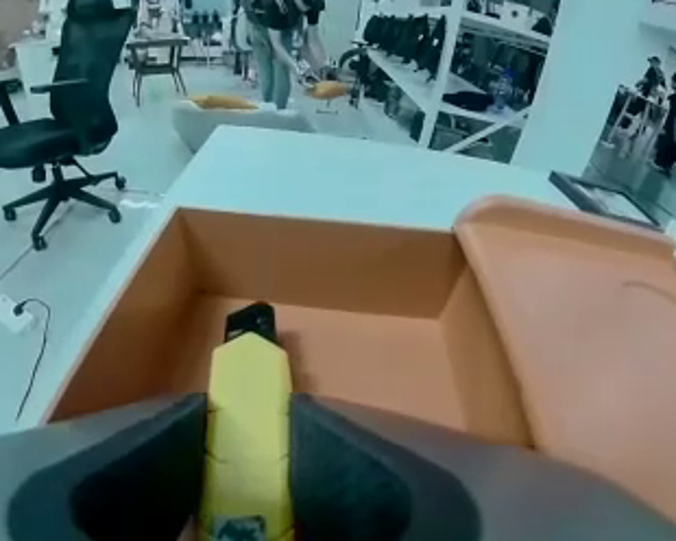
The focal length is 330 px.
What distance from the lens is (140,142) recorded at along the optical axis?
82.02 inches

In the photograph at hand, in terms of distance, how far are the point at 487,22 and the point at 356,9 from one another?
16.344ft

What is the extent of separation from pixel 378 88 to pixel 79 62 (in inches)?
117.13

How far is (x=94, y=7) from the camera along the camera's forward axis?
973mm

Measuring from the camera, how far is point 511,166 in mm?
427

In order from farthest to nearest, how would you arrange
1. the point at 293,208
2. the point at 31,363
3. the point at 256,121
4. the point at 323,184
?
1. the point at 256,121
2. the point at 31,363
3. the point at 323,184
4. the point at 293,208

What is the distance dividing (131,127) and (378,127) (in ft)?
6.925

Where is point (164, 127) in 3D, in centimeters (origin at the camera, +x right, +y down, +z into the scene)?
(-143.5, -122.3, 236.3)

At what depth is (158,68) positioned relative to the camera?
2879 millimetres

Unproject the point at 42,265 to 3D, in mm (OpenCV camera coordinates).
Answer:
(-1259, 7, 1059)

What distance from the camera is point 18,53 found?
2.390 meters

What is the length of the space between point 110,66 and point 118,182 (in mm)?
694

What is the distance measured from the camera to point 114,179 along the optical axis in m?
1.638

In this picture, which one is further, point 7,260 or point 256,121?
point 256,121

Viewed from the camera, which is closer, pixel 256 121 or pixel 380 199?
pixel 380 199

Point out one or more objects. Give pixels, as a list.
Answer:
- lid (635,376)
- open orange box (315,225)
- yellow knife (243,376)

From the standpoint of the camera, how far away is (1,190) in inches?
52.51

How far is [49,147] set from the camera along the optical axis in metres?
0.910
